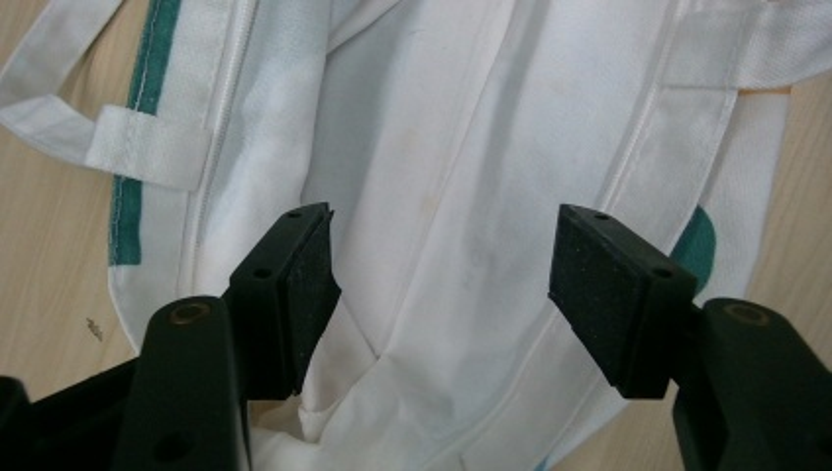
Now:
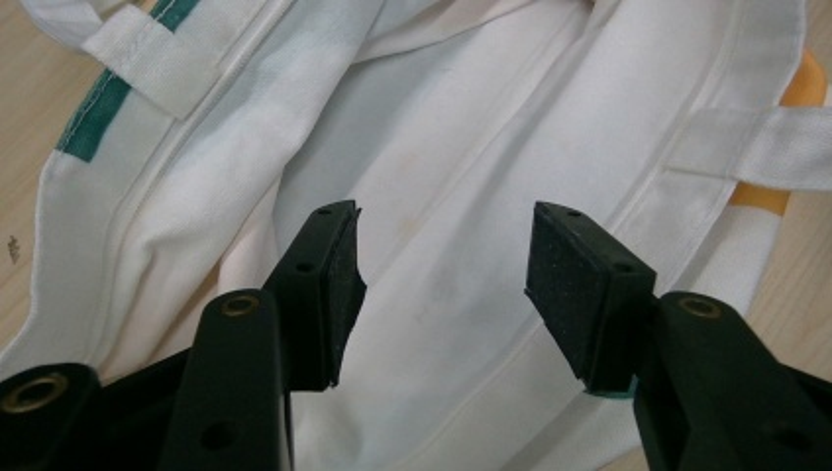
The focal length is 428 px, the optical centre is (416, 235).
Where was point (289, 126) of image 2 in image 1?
[291, 156]
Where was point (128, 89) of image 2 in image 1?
[140, 184]
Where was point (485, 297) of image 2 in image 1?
[522, 254]
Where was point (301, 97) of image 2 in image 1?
[291, 124]
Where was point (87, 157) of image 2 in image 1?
[136, 261]
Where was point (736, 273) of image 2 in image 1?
[752, 165]
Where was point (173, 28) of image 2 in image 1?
[154, 111]
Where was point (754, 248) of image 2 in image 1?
[766, 135]
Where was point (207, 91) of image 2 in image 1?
[206, 154]
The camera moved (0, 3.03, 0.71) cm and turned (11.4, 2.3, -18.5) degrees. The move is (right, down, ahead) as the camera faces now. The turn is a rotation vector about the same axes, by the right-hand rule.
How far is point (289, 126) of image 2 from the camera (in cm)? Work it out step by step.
Match in image 1: (291, 156)
Lens distortion: small
Corrected for the turn = (291, 156) rotated by (-11.4, -2.3, 18.5) degrees = (294, 203)
Disparity in y = 203 - 126 = 77 px
Pixels from centre = 203 - 235 = -32 px
Depth = (focal length * move down - pixels from centre * move ahead) / disparity = (428 * 3.03 - (-32) * 0.71) / 77 = (1296.84 - (-22.72)) / 77 = 1319.56 / 77 = 17.1 cm
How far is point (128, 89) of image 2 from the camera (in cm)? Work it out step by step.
Match in image 1: (140, 184)
Lens distortion: small
Corrected for the turn = (140, 184) rotated by (-11.4, -2.3, 18.5) degrees = (140, 180)
Disparity in y = 180 - 89 = 91 px
Pixels from centre = 180 - 235 = -55 px
Depth = (focal length * move down - pixels from centre * move ahead) / disparity = (428 * 3.03 - (-55) * 0.71) / 91 = (1296.84 - (-39.05)) / 91 = 1335.89 / 91 = 14.7 cm
